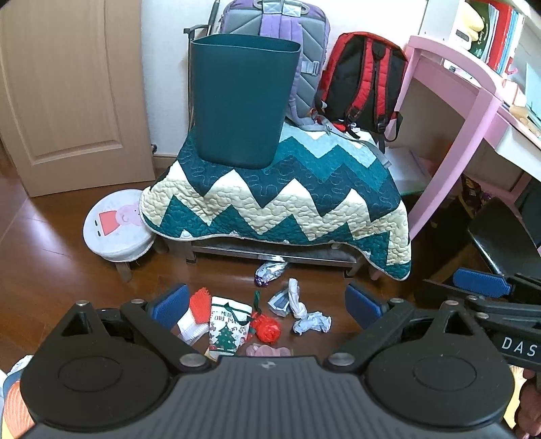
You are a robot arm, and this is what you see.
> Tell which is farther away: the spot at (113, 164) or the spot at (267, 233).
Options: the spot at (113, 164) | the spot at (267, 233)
the spot at (113, 164)
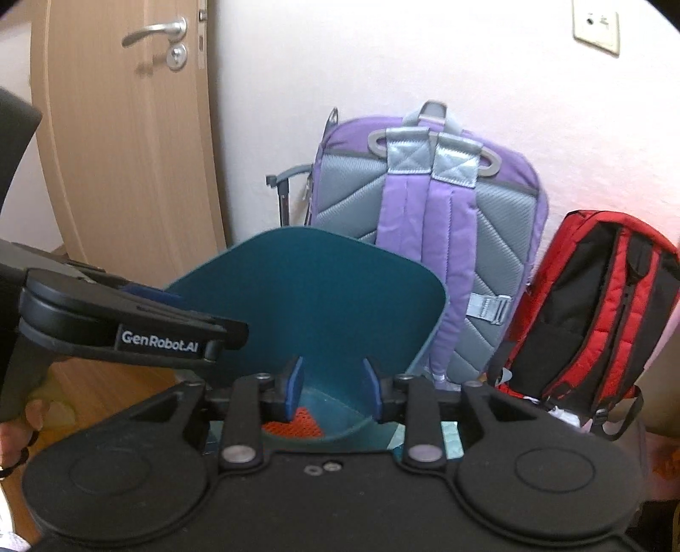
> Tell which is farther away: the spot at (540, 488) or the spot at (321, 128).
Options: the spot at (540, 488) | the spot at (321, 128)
the spot at (321, 128)
